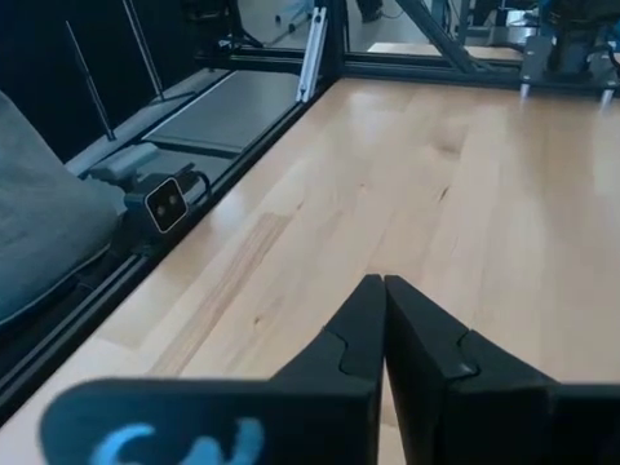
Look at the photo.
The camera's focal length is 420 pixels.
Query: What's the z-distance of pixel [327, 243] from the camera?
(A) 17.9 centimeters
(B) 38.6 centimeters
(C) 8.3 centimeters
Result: (B) 38.6 centimeters
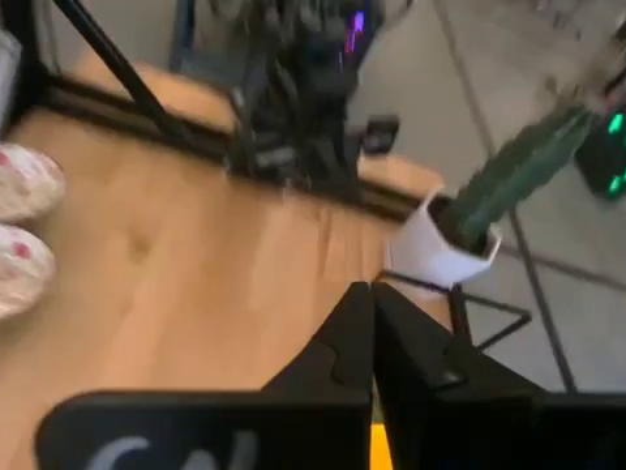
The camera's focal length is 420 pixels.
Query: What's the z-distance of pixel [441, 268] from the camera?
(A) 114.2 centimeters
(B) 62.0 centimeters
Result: (B) 62.0 centimeters
